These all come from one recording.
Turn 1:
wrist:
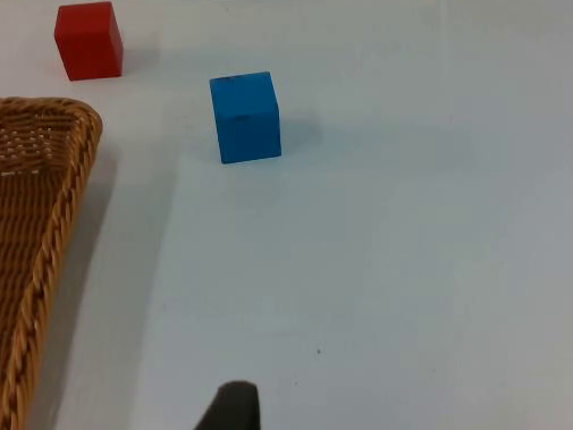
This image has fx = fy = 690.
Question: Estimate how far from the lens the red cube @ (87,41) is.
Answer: 623 mm

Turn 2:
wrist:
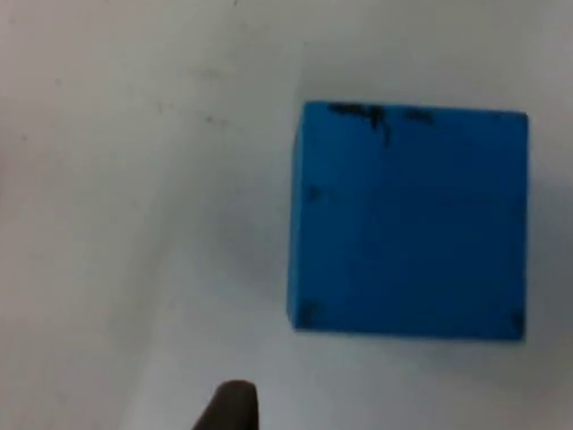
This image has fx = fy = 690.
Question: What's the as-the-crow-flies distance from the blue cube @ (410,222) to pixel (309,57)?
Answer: 81 mm

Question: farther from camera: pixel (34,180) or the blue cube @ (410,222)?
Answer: Pixel (34,180)

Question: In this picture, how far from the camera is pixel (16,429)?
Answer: 195 mm

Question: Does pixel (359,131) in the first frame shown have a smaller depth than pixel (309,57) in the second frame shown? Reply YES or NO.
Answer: NO

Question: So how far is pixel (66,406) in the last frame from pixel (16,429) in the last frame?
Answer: 15 mm

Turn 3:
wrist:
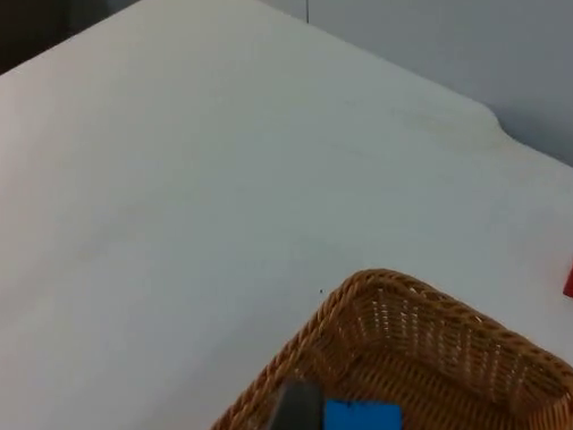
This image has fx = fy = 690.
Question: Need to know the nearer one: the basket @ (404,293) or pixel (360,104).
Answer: The basket @ (404,293)

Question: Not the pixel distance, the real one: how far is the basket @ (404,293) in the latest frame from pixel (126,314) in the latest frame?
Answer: 242 mm

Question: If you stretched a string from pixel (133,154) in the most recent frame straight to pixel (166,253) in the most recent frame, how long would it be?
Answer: 150 mm

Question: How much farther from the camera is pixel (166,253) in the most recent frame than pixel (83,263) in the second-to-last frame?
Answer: 442 mm

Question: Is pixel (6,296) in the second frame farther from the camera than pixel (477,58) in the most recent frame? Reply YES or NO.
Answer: NO

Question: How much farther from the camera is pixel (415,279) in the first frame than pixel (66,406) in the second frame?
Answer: 286 mm

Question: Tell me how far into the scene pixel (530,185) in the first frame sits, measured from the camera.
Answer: 540 mm

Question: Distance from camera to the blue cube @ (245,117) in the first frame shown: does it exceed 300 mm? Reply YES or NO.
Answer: YES

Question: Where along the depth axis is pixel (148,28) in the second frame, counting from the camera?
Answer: 210 mm

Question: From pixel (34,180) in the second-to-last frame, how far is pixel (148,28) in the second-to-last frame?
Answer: 56 mm

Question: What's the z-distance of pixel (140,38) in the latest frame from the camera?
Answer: 898 mm

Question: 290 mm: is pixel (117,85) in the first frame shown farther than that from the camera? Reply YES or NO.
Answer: YES

